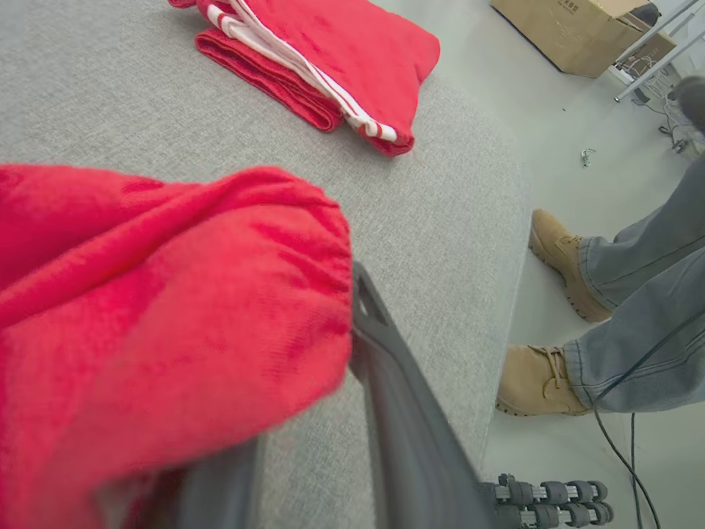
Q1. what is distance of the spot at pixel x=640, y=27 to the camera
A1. approx. 181.9 cm

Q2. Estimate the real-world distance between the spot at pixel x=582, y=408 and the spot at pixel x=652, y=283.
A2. approx. 22.1 cm

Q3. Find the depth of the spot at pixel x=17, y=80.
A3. approx. 14.3 cm

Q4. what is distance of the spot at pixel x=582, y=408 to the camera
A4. approx. 61.5 cm

